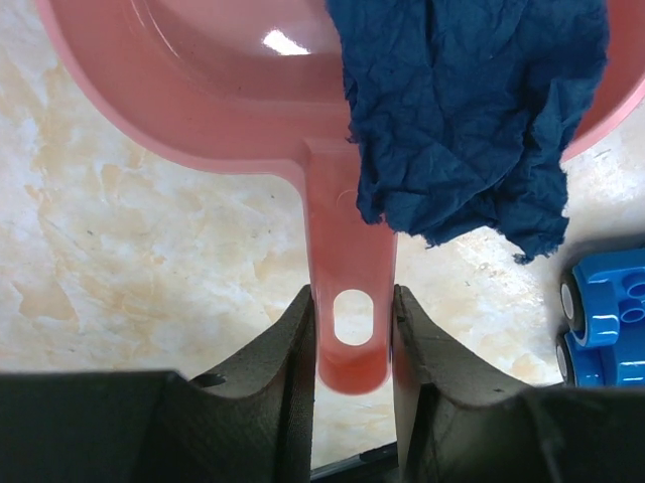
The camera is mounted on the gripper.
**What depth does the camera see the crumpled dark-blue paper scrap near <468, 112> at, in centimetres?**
roughly 9.0 cm

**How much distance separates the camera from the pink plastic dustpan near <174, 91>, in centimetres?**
roughly 12.3 cm

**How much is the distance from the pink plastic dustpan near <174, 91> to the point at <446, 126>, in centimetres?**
roughly 7.6 cm

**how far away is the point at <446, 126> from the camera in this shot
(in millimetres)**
roughly 91 mm

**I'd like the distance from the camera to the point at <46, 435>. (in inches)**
roughly 1.3 in

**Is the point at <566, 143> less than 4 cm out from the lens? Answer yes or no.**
no

